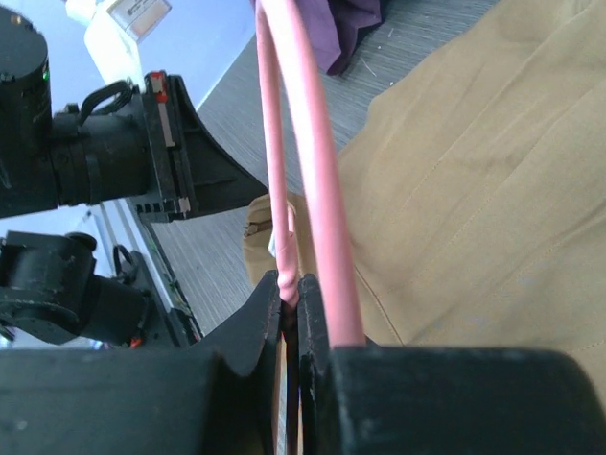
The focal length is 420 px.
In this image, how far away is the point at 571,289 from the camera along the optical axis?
0.691 feet

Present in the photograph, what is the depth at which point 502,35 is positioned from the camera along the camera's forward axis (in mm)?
288

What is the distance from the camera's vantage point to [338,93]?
41.0 centimetres

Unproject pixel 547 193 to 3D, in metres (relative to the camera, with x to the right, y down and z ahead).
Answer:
(0.134, -0.019, 0.227)

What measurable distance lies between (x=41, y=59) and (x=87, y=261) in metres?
0.239

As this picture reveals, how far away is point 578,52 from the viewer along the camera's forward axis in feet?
0.778

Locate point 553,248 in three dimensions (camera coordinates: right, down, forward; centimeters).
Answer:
(13.3, 1.1, 22.1)

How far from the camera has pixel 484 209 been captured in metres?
0.252

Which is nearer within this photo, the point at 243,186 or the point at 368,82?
the point at 243,186

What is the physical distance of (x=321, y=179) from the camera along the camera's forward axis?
7.1cm

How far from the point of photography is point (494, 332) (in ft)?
0.752

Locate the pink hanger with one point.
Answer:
[322,179]

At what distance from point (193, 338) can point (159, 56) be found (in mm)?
436

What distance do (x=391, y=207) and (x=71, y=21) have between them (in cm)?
51.0

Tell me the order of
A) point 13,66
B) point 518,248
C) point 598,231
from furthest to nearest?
1. point 518,248
2. point 598,231
3. point 13,66

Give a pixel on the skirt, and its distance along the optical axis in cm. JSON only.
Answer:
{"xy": [519, 188], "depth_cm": 24.0}

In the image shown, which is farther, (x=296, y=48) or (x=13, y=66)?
(x=13, y=66)

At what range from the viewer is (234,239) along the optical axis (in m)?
0.414

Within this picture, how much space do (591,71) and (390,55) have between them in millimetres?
190
